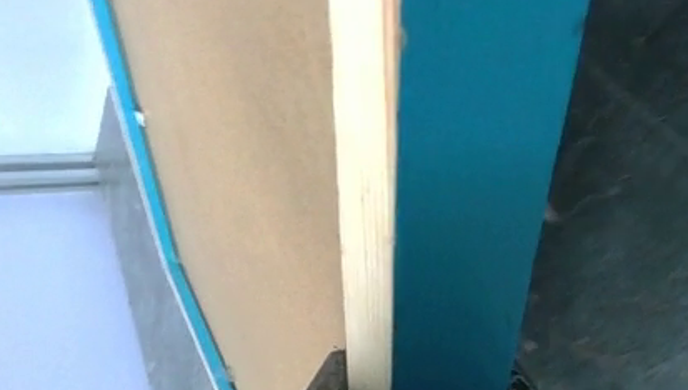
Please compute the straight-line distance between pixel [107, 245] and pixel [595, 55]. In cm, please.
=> 68.8 cm
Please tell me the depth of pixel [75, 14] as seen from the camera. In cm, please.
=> 64.9 cm
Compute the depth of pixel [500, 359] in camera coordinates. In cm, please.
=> 9.8 cm
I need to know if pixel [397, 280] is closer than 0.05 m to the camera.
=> no
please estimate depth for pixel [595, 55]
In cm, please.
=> 18.8 cm
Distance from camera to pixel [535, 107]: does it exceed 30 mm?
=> yes
